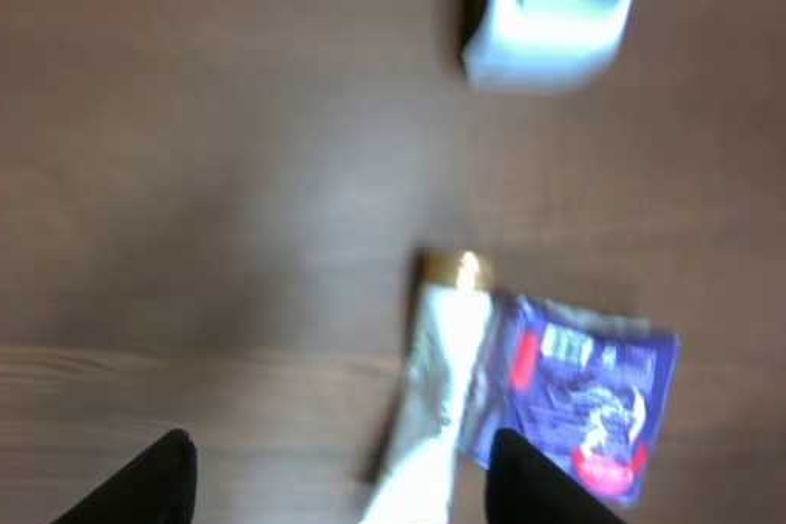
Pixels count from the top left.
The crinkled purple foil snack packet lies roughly 29.2 cm from the fingertips.
